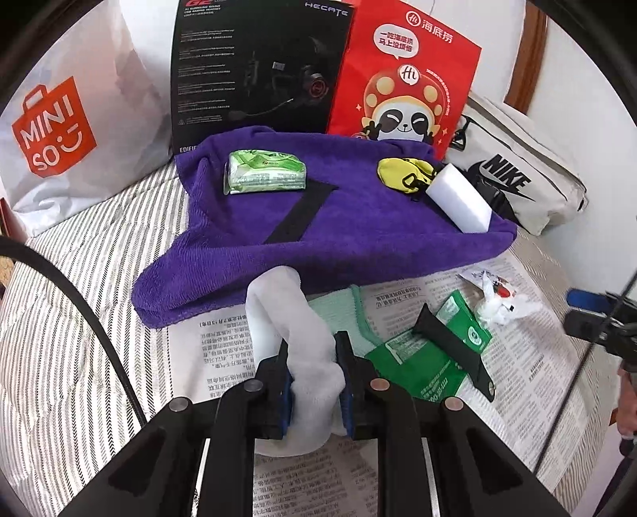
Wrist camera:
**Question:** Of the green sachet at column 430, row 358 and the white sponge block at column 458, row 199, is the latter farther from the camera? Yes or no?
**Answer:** yes

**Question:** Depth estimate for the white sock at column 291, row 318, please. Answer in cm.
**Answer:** about 9.1 centimetres

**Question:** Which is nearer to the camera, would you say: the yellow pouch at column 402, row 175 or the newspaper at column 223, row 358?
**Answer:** the newspaper

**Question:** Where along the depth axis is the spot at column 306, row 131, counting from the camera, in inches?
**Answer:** about 11.5 inches

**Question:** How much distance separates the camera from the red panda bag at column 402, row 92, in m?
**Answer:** about 0.261 metres

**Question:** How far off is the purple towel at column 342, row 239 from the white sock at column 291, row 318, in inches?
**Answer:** about 2.9 inches

